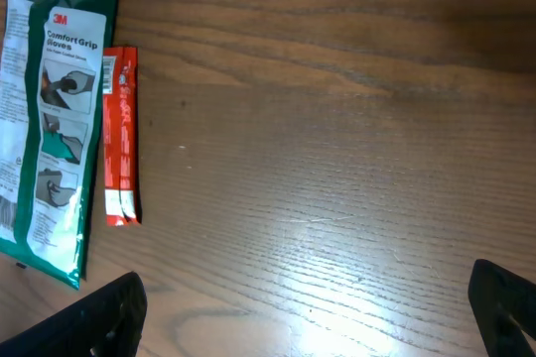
How far apart, point to point, are the green glove packet at (x=49, y=130) and the slim red stick packet at (x=119, y=134)? Reply in plain English. As the crow flies, the green glove packet at (x=49, y=130) to the slim red stick packet at (x=119, y=134) is 0.079 metres.
The slim red stick packet at (x=119, y=134) width? Reply in plain English. The real width of the slim red stick packet at (x=119, y=134) is roughly 0.032 metres.
how far away is the slim red stick packet at (x=119, y=134) from the camera in this shot
Reply in plain English. Seen from the camera, the slim red stick packet at (x=119, y=134) lies at a depth of 0.277 metres.
